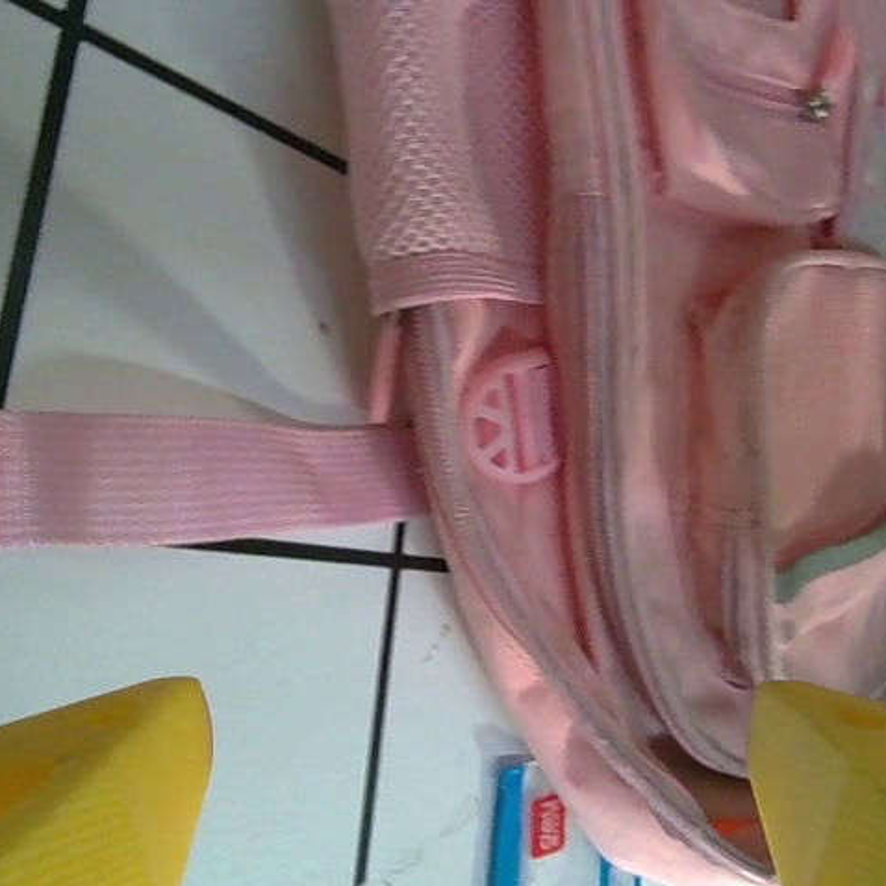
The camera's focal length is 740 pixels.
<question>How much lateral travel brings the tool tip in line with the pink buckle at 508,425? (Unit: m)</question>
<answer>0.009 m right</answer>
<question>quick check: the backpack at 636,212 left or right of the tool tip</question>
<answer>right</answer>
<question>What's the along-axis gap between the gripper tips and the pink buckle at 508,425? (Unit: m)</question>
<answer>0.099 m</answer>
<question>Tell me the along-axis distance from the gripper's tips to the backpack at 636,212. (Unit: m)</question>
<answer>0.122 m</answer>
